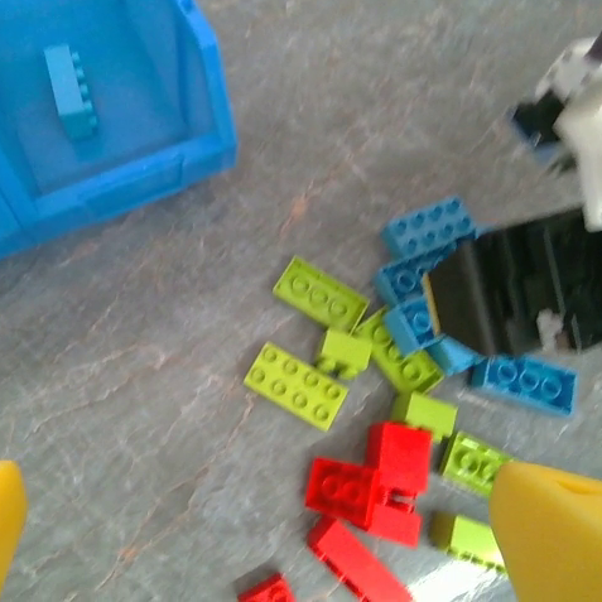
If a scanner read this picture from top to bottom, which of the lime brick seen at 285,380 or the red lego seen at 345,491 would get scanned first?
the lime brick
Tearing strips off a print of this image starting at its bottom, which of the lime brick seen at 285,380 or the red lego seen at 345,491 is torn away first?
the red lego
